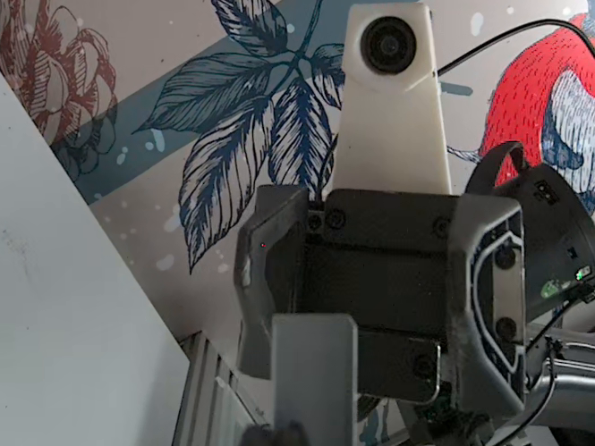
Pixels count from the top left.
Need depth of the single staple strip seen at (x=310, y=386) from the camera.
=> The scene depth at the single staple strip seen at (x=310, y=386) is 0.099 meters.
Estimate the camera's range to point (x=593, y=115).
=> In camera coordinates, point (x=593, y=115) has a depth of 0.713 meters.
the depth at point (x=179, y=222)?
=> The depth of point (x=179, y=222) is 0.776 meters.
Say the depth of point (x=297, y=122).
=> Point (x=297, y=122) is at a depth of 0.714 meters.
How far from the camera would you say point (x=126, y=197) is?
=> Along the camera's viewing axis, point (x=126, y=197) is 0.764 meters out.
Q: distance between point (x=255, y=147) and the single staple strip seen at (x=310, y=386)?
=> Between point (x=255, y=147) and the single staple strip seen at (x=310, y=386), the distance is 0.641 meters.
